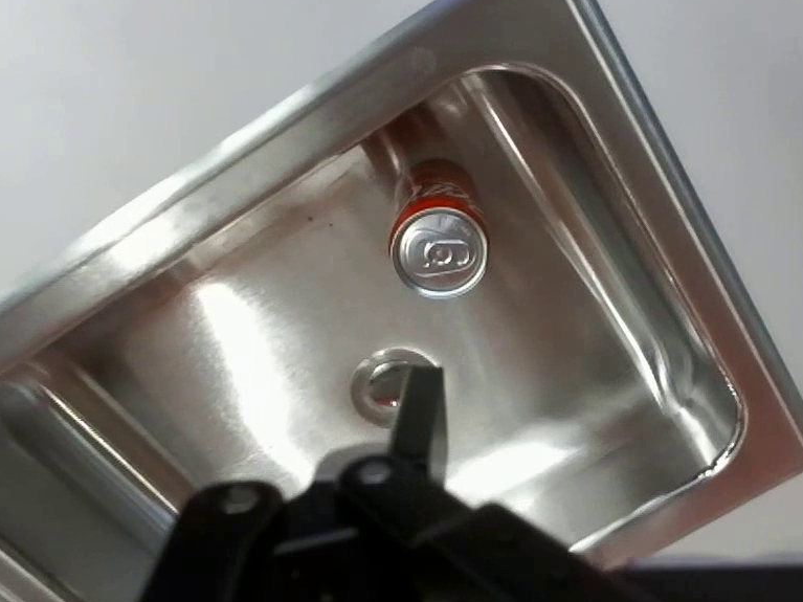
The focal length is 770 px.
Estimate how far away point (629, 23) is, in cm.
37.9
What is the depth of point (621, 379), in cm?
56.6
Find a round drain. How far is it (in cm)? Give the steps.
Pixel: (381, 373)
Edge pixels: (360, 415), (407, 349)
Size in the image = sqrt((407 - 360)^2 + (415 - 349)^2) = 81 px
Actual size ≈ 6.3 cm
Distance = focal length * actual size / size in the image = 770 * 6.3 / 81 = 59.9 cm
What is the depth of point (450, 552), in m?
0.091
